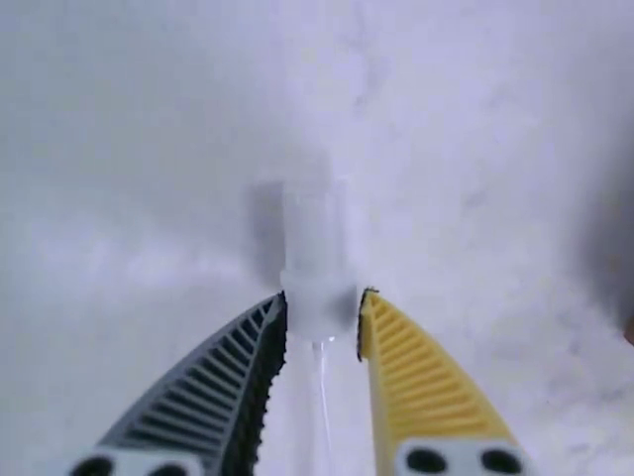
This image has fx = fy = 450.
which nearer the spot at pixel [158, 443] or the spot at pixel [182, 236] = the spot at pixel [158, 443]
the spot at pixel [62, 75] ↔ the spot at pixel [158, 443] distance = 9.2cm
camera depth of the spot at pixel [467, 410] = 8.7cm
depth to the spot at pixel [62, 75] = 11.3cm
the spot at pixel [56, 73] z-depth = 11.3cm
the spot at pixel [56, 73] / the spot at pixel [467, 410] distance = 12.3cm
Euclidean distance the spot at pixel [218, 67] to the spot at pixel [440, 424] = 9.8cm
